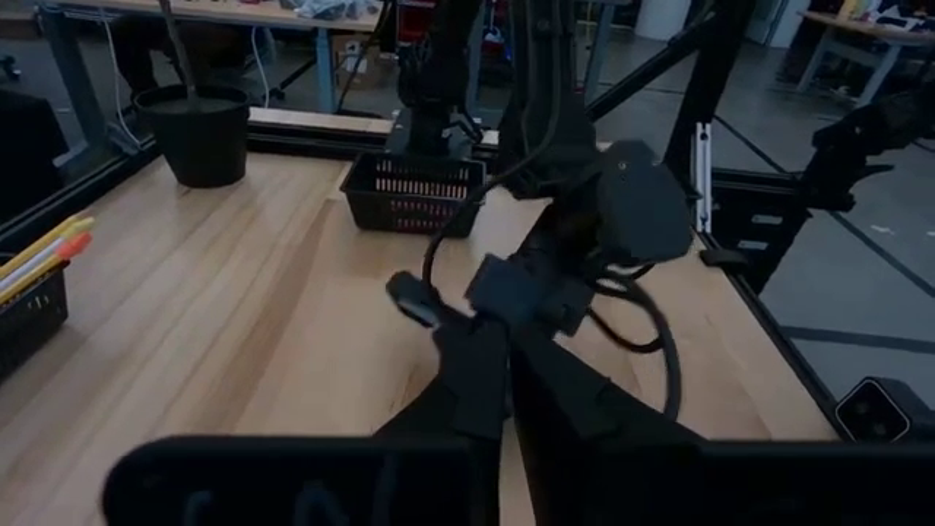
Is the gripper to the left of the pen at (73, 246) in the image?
no
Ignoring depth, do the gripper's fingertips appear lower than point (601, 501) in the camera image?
No.
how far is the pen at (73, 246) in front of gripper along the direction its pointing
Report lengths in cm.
I'd say 24.5 cm.
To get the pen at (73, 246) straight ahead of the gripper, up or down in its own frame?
Move down.
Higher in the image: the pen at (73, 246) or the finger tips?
The pen at (73, 246) is higher in the image.
